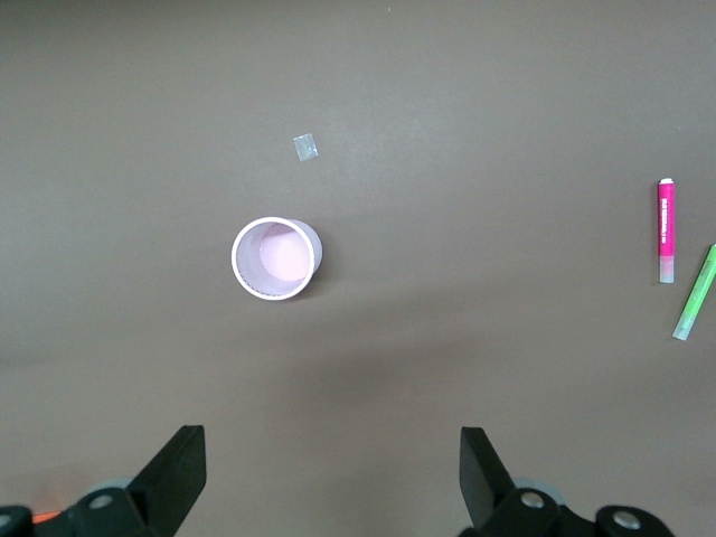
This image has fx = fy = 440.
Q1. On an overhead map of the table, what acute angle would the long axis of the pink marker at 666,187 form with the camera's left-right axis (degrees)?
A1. 83

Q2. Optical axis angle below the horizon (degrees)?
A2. 83

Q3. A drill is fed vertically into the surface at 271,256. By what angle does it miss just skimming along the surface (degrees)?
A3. 88

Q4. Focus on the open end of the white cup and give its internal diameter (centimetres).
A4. 8.2

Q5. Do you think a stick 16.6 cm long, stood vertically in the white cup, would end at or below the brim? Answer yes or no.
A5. No

